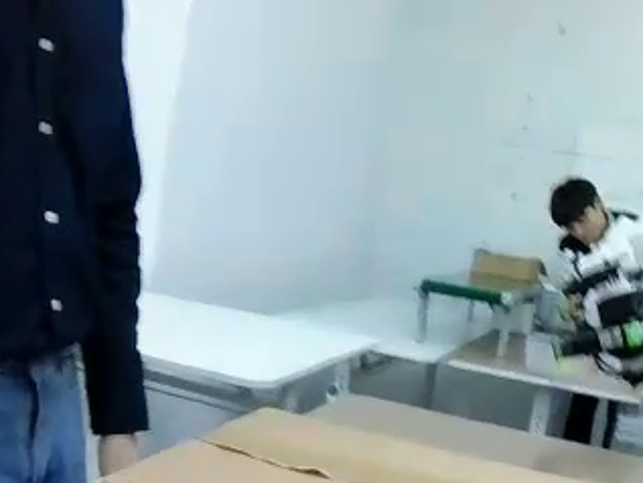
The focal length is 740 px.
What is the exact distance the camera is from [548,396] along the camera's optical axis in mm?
1877

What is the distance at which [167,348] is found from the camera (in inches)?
52.29

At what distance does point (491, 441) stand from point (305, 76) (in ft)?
6.597

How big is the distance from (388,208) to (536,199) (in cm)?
68.5

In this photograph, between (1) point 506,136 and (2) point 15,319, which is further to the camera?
(1) point 506,136

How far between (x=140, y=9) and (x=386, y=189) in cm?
163.2

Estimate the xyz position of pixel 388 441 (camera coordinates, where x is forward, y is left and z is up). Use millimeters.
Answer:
(617, -57, -172)

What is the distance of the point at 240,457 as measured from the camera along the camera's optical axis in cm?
54.4

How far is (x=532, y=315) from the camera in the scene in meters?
2.403

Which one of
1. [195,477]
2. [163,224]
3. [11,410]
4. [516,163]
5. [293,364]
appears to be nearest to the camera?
[195,477]

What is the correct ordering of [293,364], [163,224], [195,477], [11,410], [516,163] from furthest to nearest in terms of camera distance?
[516,163]
[163,224]
[293,364]
[11,410]
[195,477]

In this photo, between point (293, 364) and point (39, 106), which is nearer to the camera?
point (39, 106)

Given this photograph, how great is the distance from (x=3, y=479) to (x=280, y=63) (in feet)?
6.976

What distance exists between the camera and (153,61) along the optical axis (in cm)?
206.5

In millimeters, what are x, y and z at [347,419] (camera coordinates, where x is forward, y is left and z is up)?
(1009, -35, -247)

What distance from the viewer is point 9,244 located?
0.602 meters

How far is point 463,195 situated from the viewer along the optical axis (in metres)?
3.251

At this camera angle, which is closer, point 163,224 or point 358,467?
point 358,467

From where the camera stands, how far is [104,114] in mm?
723

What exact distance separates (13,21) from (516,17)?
2.895 meters

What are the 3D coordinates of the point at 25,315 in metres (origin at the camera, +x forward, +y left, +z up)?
(0.628, 0.269, -0.061)

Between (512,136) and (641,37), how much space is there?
0.733m

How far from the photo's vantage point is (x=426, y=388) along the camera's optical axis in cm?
319.6
